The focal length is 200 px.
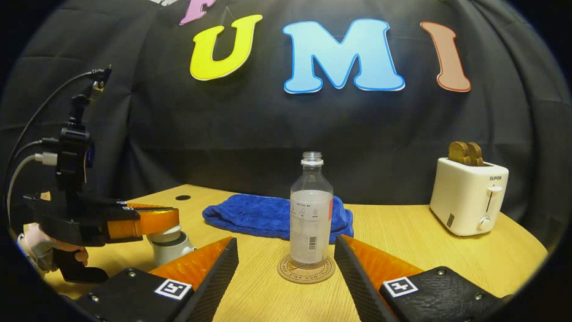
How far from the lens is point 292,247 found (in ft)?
0.89

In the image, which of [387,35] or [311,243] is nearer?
[311,243]

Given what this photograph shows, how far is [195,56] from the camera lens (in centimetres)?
67.5

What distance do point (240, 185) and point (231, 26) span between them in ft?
2.42

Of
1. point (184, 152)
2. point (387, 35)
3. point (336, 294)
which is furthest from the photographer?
point (184, 152)

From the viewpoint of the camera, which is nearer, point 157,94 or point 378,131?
point 378,131

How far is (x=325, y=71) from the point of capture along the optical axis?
52.3cm

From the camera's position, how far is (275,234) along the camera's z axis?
0.38 m

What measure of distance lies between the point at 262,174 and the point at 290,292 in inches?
18.72

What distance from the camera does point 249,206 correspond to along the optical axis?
1.575 ft

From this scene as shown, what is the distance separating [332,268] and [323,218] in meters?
0.11

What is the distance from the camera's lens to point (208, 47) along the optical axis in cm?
64.8

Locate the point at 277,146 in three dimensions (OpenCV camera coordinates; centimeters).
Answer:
(-2.7, -5.2, 61.9)

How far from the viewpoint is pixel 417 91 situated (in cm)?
44.1

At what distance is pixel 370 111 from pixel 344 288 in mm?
489

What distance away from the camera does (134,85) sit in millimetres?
875

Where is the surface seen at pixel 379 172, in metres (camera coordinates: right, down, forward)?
(0.272, 0.041, 0.528)

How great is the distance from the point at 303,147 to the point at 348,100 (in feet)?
0.68

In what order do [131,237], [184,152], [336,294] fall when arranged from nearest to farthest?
[131,237]
[336,294]
[184,152]

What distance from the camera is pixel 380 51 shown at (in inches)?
17.89

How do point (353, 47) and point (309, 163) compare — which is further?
point (353, 47)

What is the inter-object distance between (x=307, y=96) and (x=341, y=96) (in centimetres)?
10.1

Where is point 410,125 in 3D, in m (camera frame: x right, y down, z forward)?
(0.353, -0.113, 0.469)
